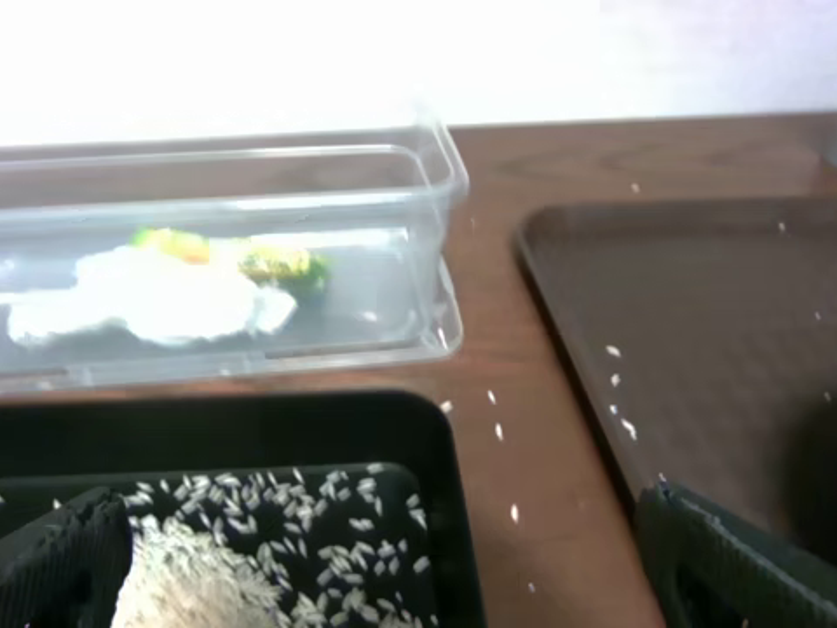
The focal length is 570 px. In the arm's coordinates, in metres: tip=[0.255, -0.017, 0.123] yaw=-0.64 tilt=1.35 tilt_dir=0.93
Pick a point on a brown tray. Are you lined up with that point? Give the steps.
Brown tray: at (757, 299)
Going straight down, the gripper lands: below the picture
Error right in the picture ≈ 0.236 m
Error up in the picture ≈ 0.227 m
Picture right, in the arm's axes = (cos(yaw), sin(yaw)) = (cos(-0.64), sin(-0.64)) = (0.802, -0.597)
Picture up, in the arm's axes = (-sin(yaw), cos(yaw)) = (0.597, 0.802)
Move = error right × picture right + error up × picture up = 0.236 × (0.802, -0.597) + 0.227 × (0.597, 0.802) = (0.325, 0.041) m
Target = tip + move = (0.255, -0.017) + (0.325, 0.041) = (0.580, 0.024) m
Distance to move = √(0.325² + 0.041²) = 0.328 m
Lined up (within 0.02 m)? 0.328 ≥ 0.02, so no
